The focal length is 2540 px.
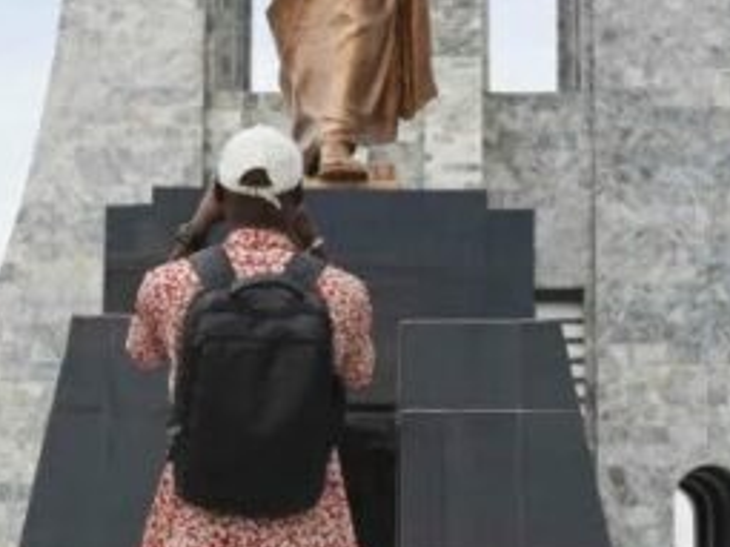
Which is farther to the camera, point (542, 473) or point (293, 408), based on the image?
point (542, 473)

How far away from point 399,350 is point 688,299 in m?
20.8

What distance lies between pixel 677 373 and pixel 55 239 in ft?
24.4

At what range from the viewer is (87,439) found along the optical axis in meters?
8.83

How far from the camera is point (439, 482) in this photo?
28.8 feet

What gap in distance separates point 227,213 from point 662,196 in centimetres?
2491

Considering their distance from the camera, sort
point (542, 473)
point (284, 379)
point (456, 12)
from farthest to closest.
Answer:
point (456, 12) > point (542, 473) > point (284, 379)

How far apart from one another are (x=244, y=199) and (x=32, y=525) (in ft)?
12.5

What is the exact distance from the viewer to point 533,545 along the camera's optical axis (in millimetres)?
8695

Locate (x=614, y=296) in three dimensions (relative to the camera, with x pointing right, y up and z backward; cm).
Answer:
(291, -27, -2966)

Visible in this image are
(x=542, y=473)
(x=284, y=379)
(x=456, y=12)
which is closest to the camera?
(x=284, y=379)

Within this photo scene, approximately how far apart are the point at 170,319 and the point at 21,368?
82.4 feet

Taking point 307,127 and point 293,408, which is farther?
point 307,127

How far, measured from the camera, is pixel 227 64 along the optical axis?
31.1 metres

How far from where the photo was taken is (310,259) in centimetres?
495

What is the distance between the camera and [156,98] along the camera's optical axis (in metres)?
30.0

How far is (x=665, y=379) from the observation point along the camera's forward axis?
96.3ft

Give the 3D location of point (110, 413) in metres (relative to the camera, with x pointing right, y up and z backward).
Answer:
(-0.88, -0.48, -8.85)

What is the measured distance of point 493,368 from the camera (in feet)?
29.4

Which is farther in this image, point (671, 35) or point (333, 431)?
point (671, 35)

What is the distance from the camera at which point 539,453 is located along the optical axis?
29.0 feet

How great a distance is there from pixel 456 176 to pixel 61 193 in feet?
15.3

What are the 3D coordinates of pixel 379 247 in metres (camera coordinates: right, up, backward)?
(0.05, 0.10, -9.37)
